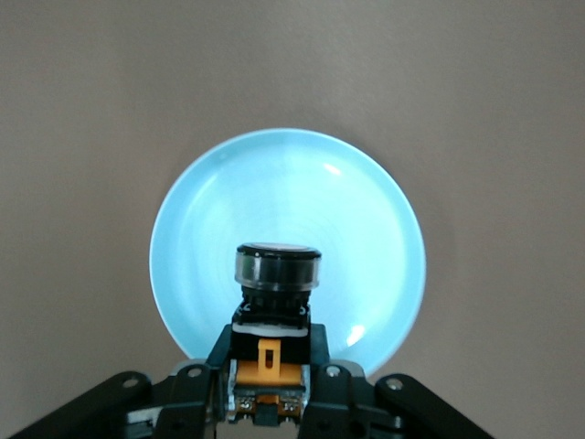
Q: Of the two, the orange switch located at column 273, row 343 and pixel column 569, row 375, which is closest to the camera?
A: The orange switch located at column 273, row 343
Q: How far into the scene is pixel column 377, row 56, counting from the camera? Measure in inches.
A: 9.4 in
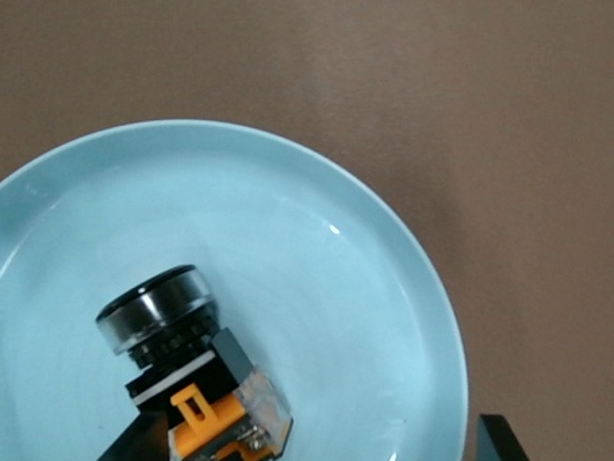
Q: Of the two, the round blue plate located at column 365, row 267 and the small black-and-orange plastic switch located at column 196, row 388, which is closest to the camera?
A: The small black-and-orange plastic switch
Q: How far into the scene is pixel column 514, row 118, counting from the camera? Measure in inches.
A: 7.4 in
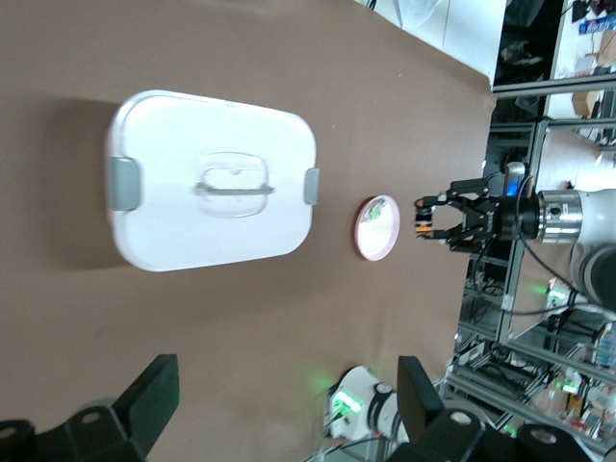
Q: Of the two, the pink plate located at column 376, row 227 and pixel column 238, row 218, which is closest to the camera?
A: Pixel column 238, row 218
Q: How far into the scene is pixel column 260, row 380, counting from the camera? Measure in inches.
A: 34.0 in
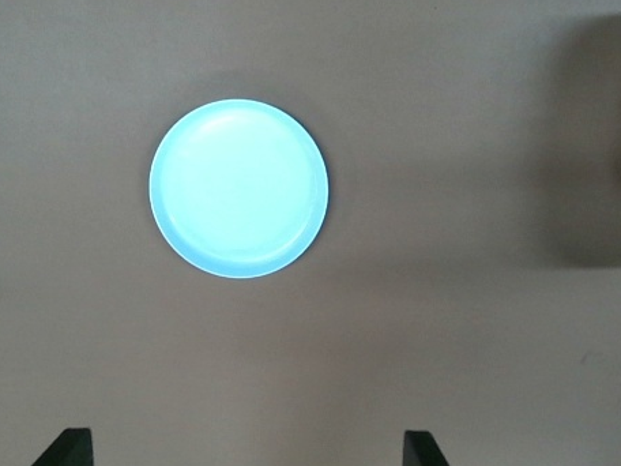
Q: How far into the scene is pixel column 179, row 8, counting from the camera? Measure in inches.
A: 20.6 in
